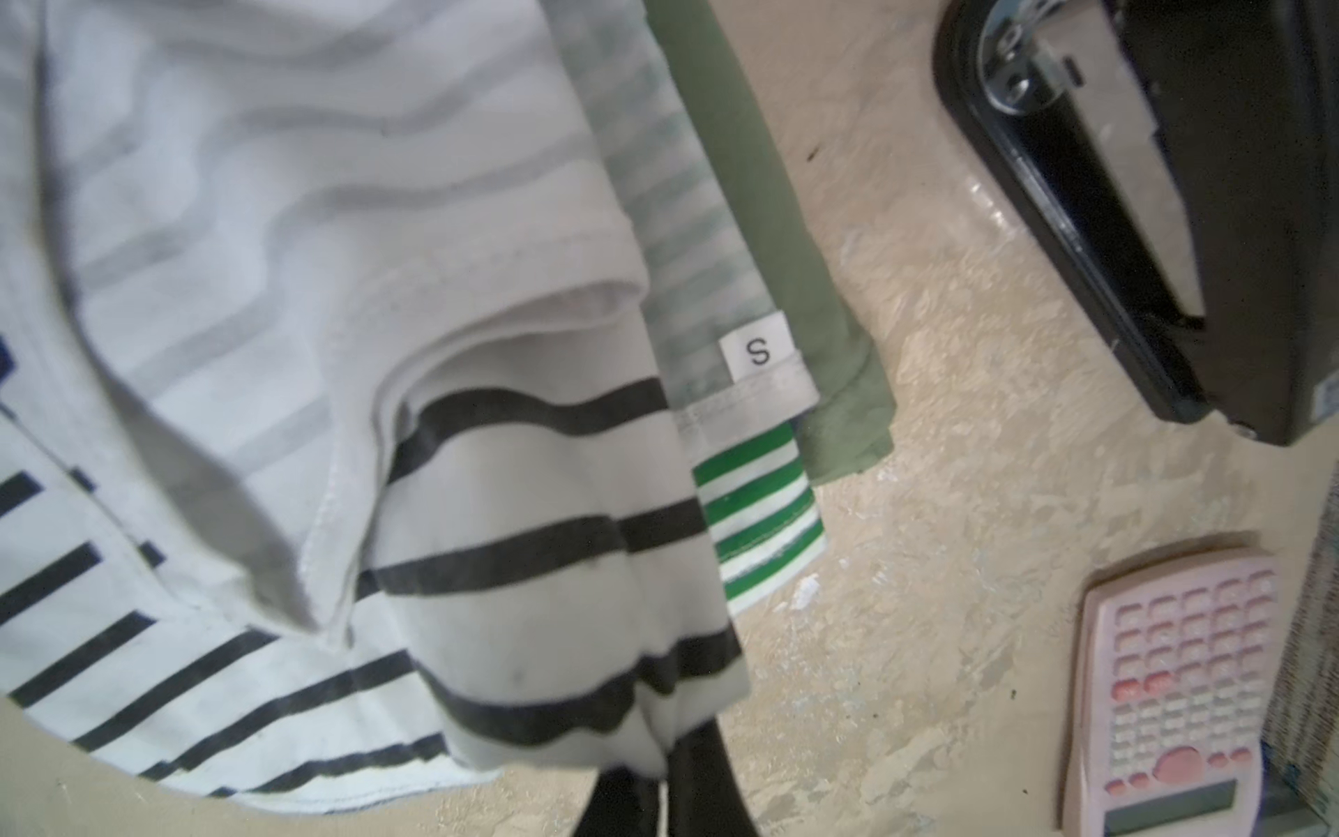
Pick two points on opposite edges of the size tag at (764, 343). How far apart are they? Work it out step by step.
Real size ~ 1.5 cm
Endpoints: (726, 360), (789, 332)
Size in pixels = sqrt((789 - 726)**2 + (360 - 332)**2) = 69 px
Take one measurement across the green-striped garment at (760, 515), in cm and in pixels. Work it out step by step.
Real size ~ 3.7 cm
Endpoints: (739, 445), (781, 585)
Size in pixels = sqrt((781 - 739)**2 + (585 - 445)**2) = 146 px
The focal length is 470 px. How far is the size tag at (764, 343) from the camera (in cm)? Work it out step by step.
Distance = focal length * real size / size in pixels = 470 * 1.5 / 69 = 10.2 cm
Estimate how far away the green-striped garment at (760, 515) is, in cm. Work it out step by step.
Distance = focal length * real size / size in pixels = 470 * 3.7 / 146 = 11.9 cm
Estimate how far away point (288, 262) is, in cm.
6.9
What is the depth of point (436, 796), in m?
0.20
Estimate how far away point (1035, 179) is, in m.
0.13
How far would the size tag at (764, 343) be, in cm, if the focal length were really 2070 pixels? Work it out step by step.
Distance = focal length * real size / size in pixels = 2070 * 1.5 / 69 = 45.0 cm
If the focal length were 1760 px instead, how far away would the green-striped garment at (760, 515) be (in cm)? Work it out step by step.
Distance = focal length * real size / size in pixels = 1760 * 3.7 / 146 = 44.6 cm
